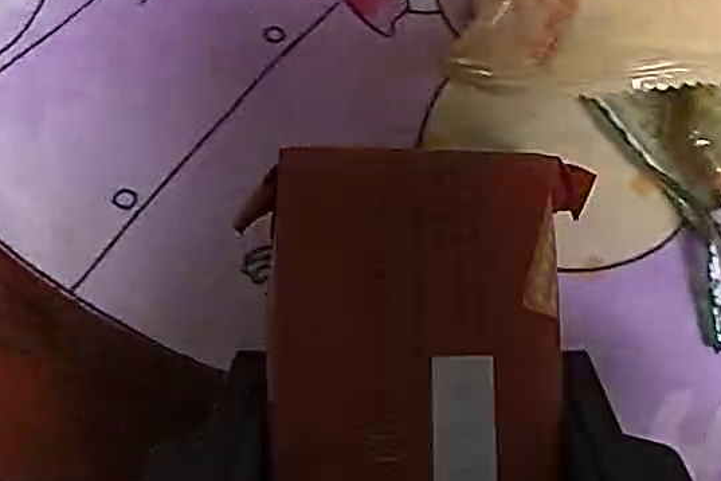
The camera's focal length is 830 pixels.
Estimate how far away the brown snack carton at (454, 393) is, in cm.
10.9
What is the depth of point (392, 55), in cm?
16.7
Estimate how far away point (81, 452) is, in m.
0.13
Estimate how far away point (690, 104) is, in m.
0.16
